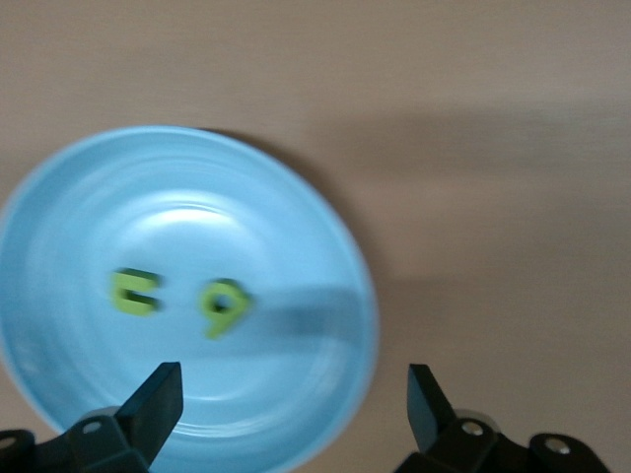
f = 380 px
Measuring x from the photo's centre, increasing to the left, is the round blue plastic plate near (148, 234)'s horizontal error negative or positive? positive
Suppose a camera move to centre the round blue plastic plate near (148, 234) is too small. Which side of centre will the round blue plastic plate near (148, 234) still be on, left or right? left
